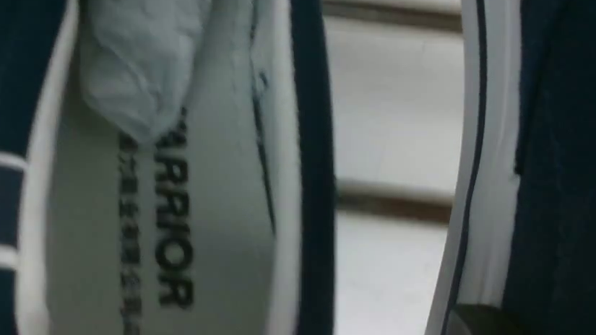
For my depth test, please say which of the spot at [463, 326] and the spot at [415, 325] is the farther object.

the spot at [415, 325]

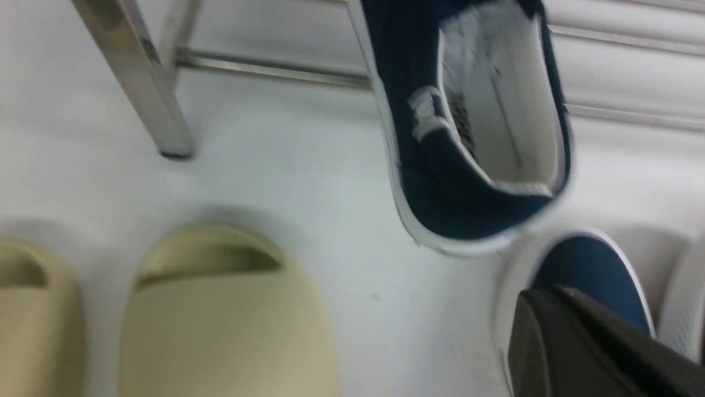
For my depth test, please say which of the spot at [131, 167] and the spot at [74, 374] is the farther object.

the spot at [131, 167]

